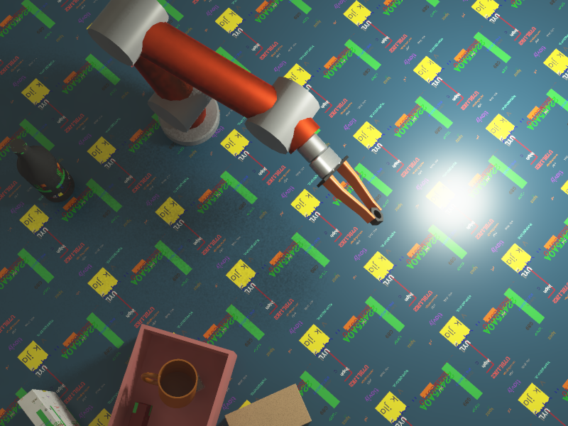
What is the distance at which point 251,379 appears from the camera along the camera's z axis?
1879 millimetres

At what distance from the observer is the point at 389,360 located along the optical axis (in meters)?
1.886

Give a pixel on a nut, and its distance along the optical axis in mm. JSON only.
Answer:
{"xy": [377, 216], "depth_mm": 1783}

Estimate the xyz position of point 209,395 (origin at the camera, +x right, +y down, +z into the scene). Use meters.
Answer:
(-0.162, 0.394, 1.869)

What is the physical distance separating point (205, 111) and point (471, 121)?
2.025ft

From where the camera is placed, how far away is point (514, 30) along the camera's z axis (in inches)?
81.40

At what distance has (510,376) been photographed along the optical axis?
1876 mm

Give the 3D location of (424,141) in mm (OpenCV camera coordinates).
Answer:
(325, -166, 2004)

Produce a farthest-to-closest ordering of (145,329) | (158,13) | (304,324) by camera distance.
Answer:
1. (304,324)
2. (145,329)
3. (158,13)

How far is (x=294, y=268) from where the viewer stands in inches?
76.22

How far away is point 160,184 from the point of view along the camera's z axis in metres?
1.984

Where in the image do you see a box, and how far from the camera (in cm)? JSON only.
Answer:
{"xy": [272, 410], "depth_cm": 179.9}

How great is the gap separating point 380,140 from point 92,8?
30.12 inches

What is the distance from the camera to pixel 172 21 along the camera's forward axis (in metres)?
2.079

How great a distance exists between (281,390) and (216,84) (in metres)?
0.648

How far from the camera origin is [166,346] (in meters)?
1.894

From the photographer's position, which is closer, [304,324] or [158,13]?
[158,13]

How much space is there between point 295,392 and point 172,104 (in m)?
0.660

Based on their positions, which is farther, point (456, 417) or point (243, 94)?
point (456, 417)
